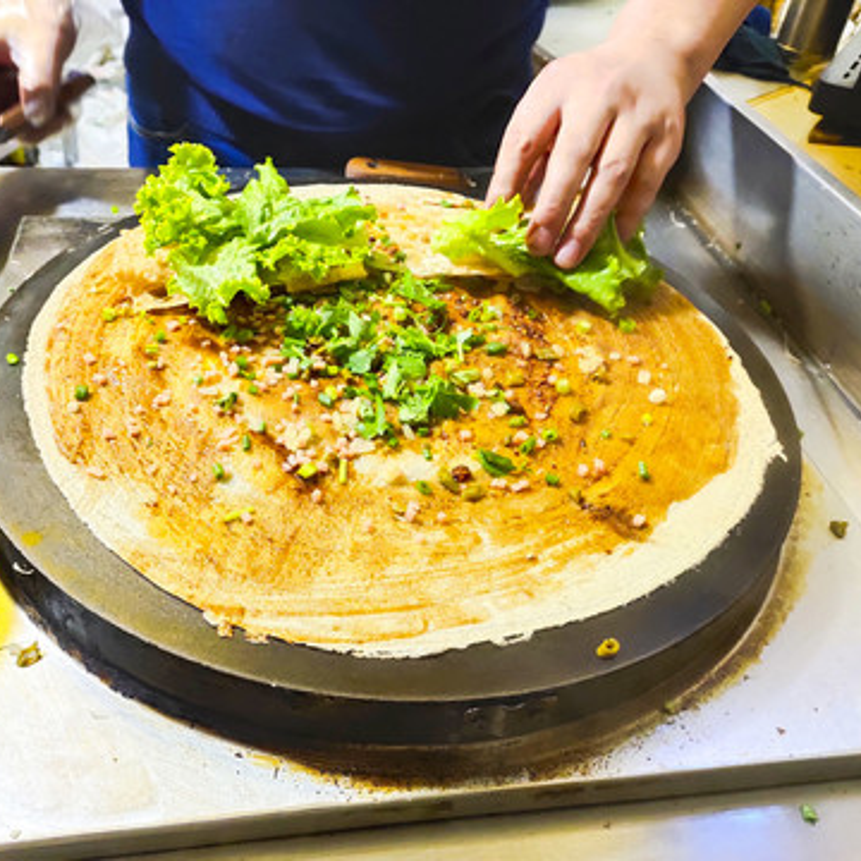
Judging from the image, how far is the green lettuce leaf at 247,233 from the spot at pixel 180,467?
18.5 cm
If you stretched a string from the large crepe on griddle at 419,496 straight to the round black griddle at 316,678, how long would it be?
13.3 cm
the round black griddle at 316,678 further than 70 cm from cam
nope
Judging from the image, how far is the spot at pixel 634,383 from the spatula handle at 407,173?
27.1 cm
